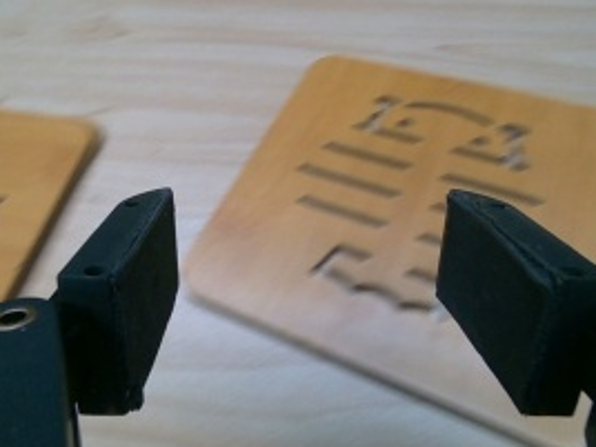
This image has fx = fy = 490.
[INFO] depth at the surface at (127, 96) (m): 0.241
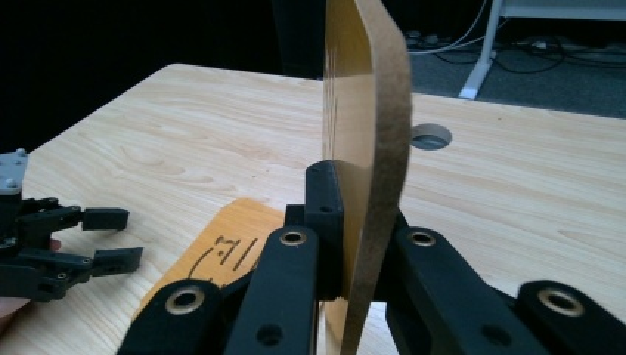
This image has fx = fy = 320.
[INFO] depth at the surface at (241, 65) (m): 1.561
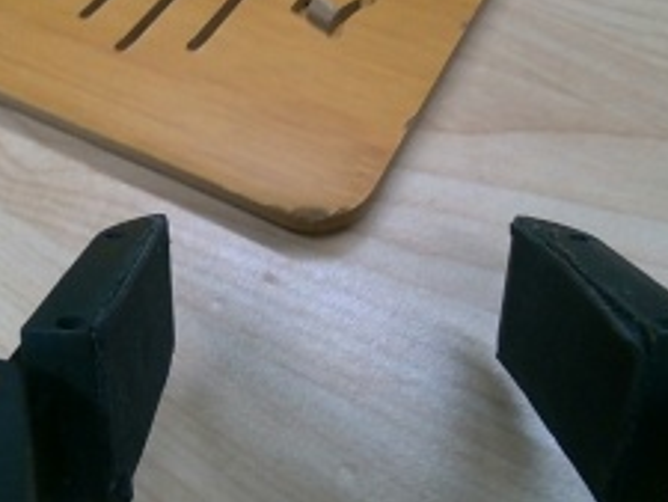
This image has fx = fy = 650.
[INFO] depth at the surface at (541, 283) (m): 0.087
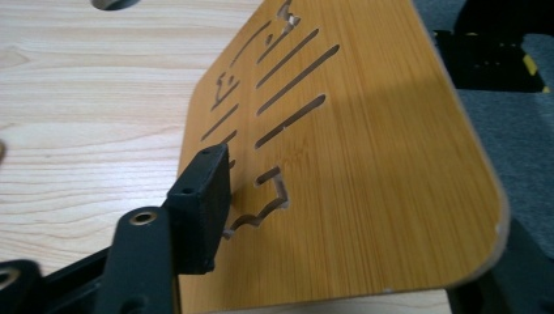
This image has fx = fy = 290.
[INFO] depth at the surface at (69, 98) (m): 0.201
